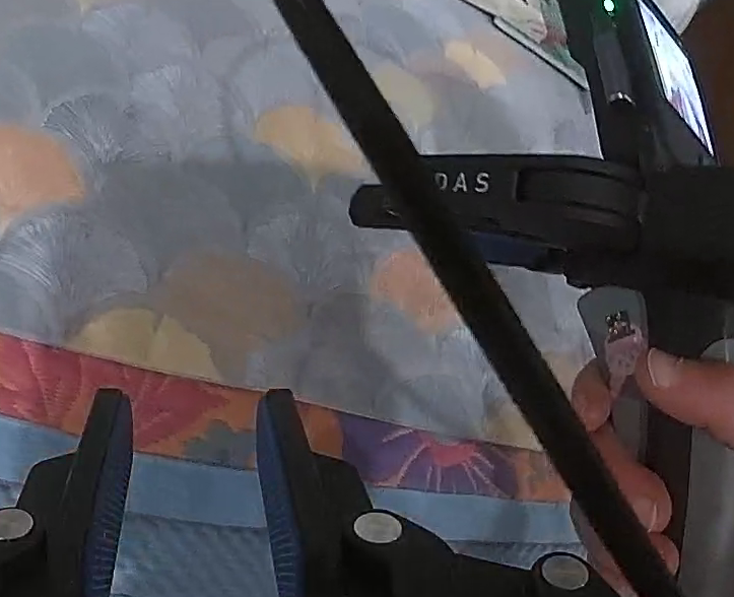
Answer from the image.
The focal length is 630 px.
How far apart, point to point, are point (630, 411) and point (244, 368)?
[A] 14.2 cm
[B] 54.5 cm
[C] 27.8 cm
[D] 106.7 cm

A

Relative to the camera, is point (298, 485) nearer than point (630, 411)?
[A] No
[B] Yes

B

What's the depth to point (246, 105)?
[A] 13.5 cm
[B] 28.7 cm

B

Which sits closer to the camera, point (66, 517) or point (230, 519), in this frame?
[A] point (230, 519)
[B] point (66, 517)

B

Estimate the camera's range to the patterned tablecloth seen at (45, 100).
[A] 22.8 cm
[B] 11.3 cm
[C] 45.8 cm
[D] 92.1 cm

A

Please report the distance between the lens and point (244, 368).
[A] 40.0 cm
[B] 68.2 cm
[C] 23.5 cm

C

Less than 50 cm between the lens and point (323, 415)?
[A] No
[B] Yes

B

